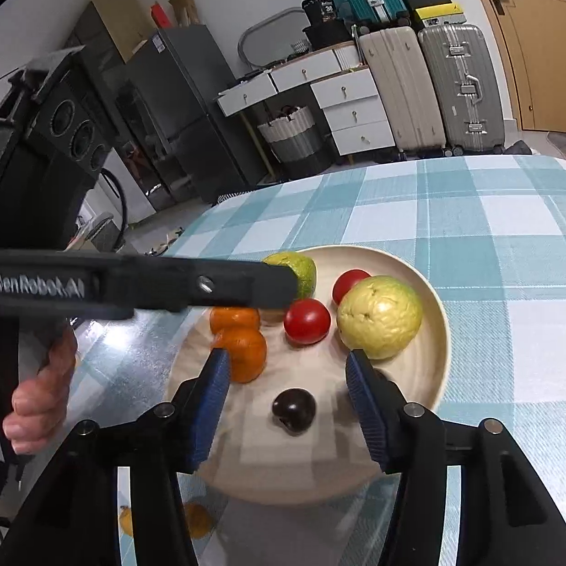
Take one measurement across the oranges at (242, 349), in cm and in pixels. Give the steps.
Real span ~ 3.7 cm
Edge pixels: (229, 327), (258, 376)
Span in pixels = sqrt((258 - 229)**2 + (376 - 327)**2) = 57 px
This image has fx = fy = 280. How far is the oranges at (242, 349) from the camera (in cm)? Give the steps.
Depth = focal length * real span / span in pixels = 280 * 3.7 / 57 = 18.2 cm
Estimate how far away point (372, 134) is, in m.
1.343
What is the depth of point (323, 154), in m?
1.556
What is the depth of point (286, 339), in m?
0.199
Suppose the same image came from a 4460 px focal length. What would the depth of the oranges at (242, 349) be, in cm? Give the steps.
Depth = focal length * real span / span in pixels = 4460 * 3.7 / 57 = 289.5 cm
